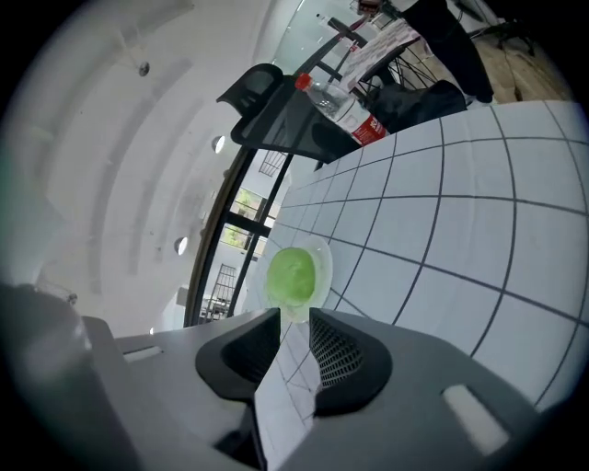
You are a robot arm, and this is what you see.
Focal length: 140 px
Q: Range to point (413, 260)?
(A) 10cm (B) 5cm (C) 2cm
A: (A) 10cm
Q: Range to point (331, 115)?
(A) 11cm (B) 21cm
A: (B) 21cm
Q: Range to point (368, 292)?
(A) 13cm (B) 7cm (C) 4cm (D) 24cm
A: (A) 13cm
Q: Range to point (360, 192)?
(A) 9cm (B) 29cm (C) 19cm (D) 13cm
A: (C) 19cm
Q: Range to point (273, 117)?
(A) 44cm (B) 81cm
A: (A) 44cm
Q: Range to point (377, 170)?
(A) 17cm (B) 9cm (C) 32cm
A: (A) 17cm
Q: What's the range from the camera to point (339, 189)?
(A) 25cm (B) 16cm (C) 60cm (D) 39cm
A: (A) 25cm
